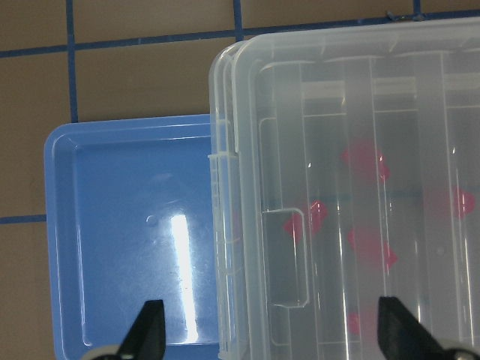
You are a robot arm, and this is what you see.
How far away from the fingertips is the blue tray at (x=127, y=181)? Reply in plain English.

roughly 37.0 cm

